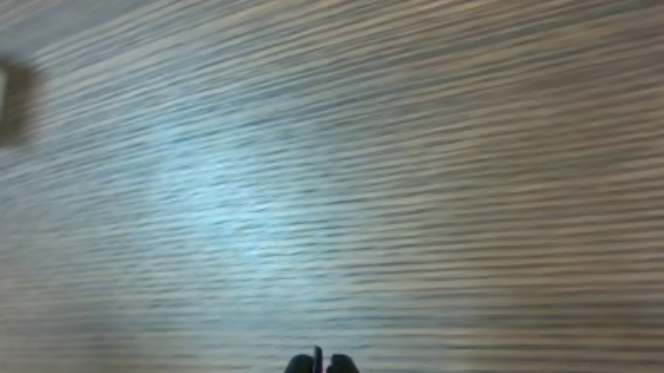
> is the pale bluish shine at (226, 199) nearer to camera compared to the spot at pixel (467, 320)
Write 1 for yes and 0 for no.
0
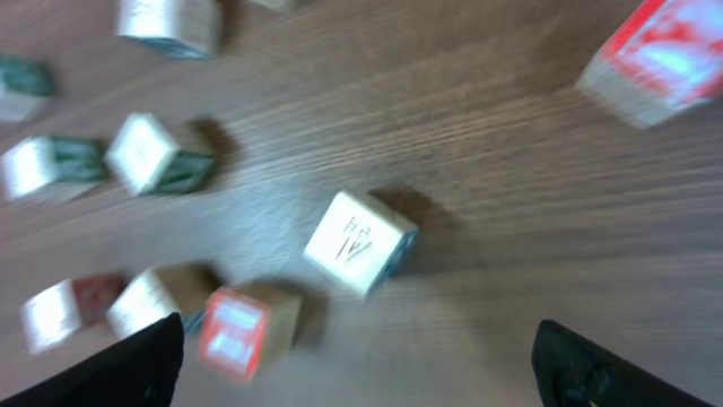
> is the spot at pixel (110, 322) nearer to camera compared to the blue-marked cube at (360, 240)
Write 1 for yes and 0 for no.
0
